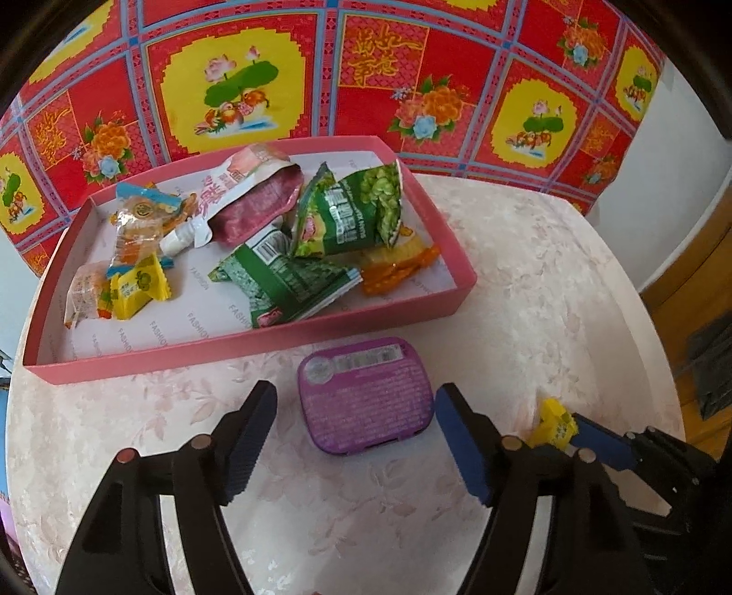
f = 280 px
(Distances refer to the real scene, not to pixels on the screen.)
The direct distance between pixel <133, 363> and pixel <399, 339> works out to 13.2 centimetres.
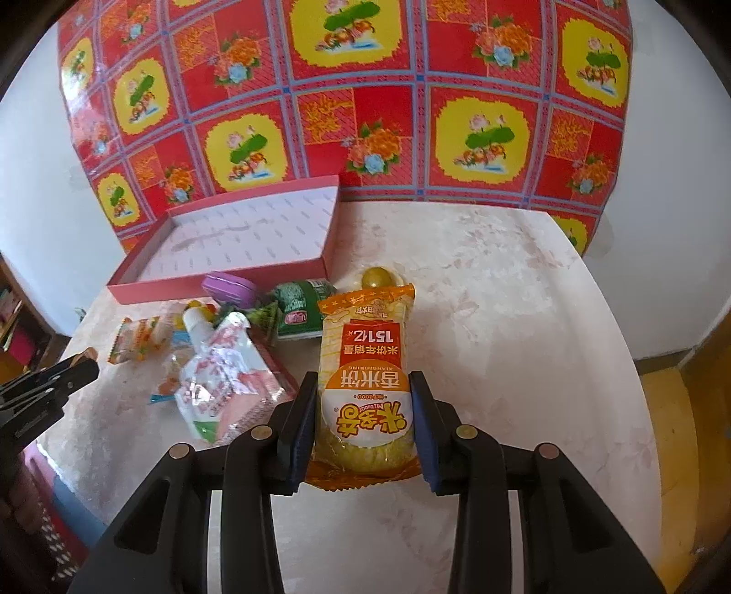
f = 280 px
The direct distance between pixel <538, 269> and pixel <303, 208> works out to 27.8 centimetres.
